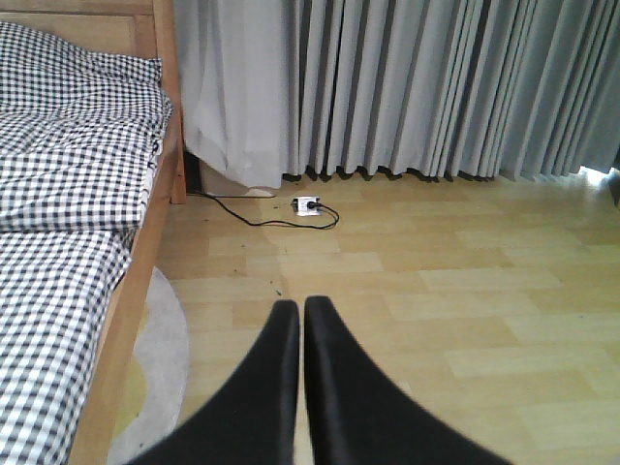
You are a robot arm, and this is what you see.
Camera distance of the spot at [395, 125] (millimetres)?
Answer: 2236 millimetres
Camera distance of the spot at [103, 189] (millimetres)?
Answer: 973 millimetres
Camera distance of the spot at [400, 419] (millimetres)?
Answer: 69 millimetres
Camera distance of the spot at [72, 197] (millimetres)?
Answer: 941 millimetres
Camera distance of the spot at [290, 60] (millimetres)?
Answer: 1971 millimetres
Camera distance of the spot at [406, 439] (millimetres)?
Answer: 64 millimetres
